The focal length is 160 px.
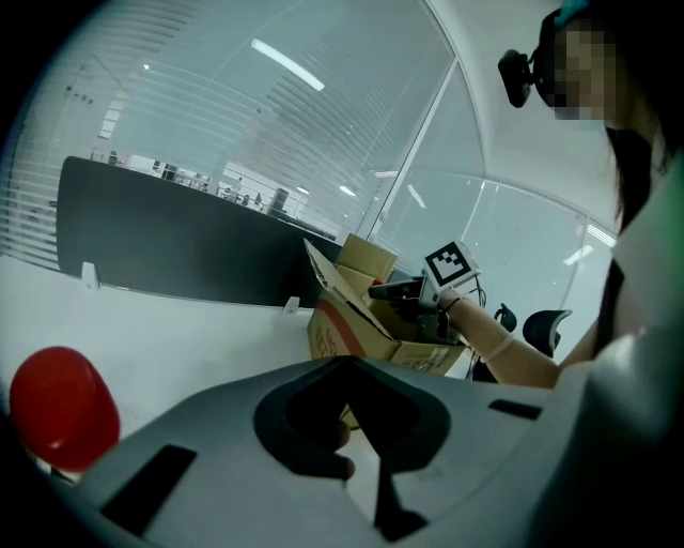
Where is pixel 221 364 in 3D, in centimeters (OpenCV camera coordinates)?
(-22.0, 15.8, 22.4)

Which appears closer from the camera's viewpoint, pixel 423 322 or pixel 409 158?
pixel 423 322

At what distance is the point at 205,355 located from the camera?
21.8 centimetres

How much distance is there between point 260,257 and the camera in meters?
0.367

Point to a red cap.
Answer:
[61,410]

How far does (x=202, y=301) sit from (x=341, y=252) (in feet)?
1.232

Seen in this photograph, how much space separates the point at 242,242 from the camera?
324mm

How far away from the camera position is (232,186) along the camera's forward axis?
312mm

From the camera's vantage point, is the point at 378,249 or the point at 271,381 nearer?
the point at 271,381

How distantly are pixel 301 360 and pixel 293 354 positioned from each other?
23mm

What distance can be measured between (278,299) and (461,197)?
1421 millimetres

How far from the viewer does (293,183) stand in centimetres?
39.2

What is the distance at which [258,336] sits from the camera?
0.334m

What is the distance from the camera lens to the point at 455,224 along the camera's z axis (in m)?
1.170

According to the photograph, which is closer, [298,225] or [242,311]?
[242,311]

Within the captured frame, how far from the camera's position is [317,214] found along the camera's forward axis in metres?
0.479

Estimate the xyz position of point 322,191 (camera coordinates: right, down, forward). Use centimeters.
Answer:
(-6.9, -25.5, 44.9)

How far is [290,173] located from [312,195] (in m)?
0.089
